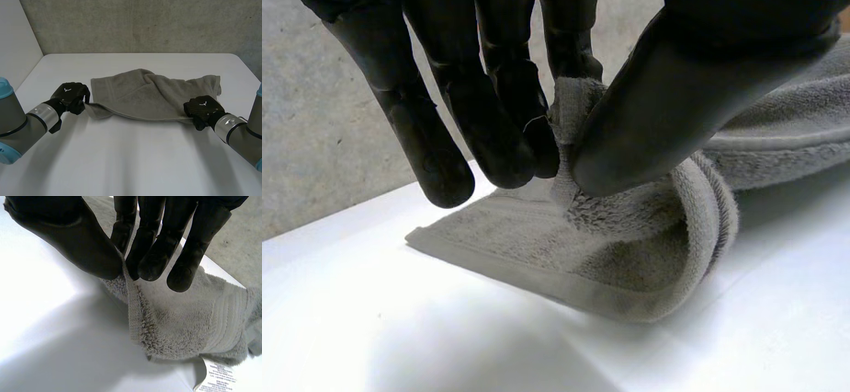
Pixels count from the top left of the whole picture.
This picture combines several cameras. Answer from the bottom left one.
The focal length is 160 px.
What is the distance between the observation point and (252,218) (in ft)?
1.668

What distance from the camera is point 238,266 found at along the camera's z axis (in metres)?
0.562

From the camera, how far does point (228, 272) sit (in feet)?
1.919

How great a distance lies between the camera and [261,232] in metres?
0.503

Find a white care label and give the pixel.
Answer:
(216,380)

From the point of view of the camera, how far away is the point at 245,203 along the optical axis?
0.509 meters

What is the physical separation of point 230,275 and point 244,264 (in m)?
0.056

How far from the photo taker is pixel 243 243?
538 millimetres

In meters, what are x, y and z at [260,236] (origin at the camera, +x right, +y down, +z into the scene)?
(0.417, -0.177, 0.507)

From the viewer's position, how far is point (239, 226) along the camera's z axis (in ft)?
1.748

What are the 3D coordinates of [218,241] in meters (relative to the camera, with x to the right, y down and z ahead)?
(0.323, -0.186, 0.581)

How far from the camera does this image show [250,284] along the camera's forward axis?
554 millimetres
